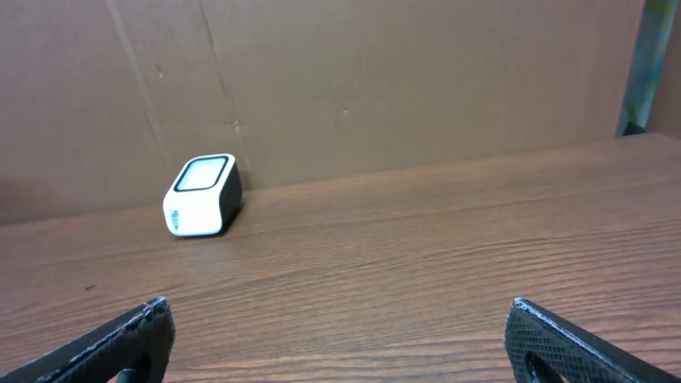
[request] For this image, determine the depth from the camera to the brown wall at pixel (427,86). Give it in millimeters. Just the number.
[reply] 573
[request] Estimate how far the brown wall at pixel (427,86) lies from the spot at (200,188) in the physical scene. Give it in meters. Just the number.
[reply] 0.395
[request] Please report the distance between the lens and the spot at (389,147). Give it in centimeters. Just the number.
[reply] 61.8
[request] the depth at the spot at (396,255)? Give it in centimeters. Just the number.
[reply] 40.5
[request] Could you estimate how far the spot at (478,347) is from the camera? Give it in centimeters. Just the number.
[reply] 28.1
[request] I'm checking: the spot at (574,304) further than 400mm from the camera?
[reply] nope
